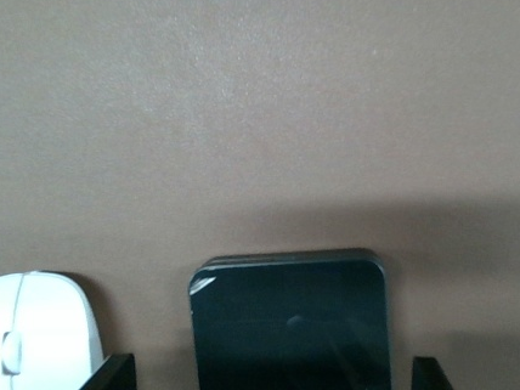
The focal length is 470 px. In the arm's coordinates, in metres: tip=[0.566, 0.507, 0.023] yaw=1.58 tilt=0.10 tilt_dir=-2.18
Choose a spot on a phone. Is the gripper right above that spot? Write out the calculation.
Phone: pixel (292, 360)
Going straight down, the gripper lands at: (281, 360)
Offset right in the picture ≈ 0.004 m
Offset up in the picture ≈ 0.000 m
Picture right, in the arm's axes = (cos(yaw), sin(yaw)) = (cos(1.58), sin(1.58)) = (-0.009, 1.000)
Picture up, in the arm's axes = (-sin(yaw), cos(yaw)) = (-1.000, -0.009)
Move = offset right * picture right + offset up * picture up = 0.004 * (-0.009, 1.000) + 0.000 * (-1.000, -0.009) = (0.000, 0.004) m
New position = tip + move = (0.566, 0.507) + (0.000, 0.004) = (0.566, 0.511) m
Length of the move = sqrt(0.000^2 + 0.004^2) = 0.004 m
Lined up (within 0.02 m)? 0.004 < 0.02, so yes
